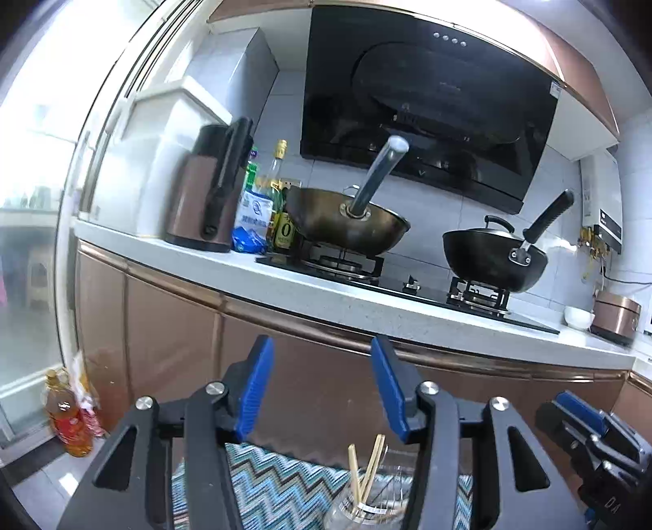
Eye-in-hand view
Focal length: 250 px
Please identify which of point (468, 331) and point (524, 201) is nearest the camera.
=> point (468, 331)
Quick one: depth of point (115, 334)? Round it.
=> 43cm
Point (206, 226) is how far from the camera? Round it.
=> 42cm
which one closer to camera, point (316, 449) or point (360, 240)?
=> point (316, 449)
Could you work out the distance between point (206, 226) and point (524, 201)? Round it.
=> 116cm
